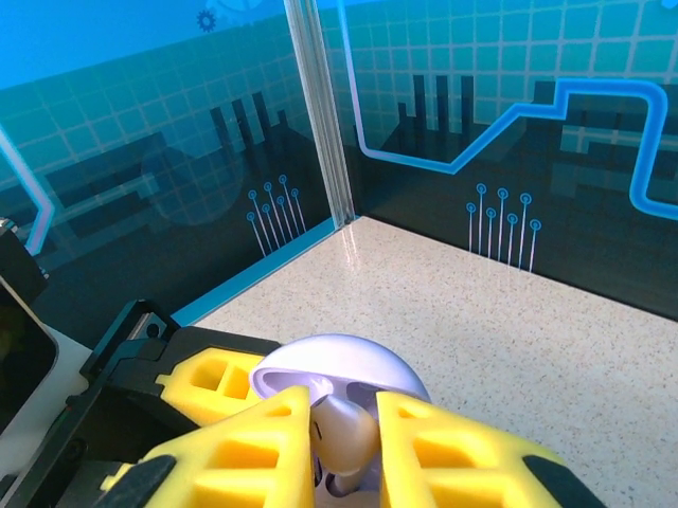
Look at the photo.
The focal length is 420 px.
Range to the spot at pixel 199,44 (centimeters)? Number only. 65.0
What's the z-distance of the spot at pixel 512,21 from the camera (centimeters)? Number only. 50.9
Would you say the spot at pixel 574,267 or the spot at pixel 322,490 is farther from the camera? spot at pixel 574,267
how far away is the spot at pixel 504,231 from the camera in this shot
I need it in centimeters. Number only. 66.8
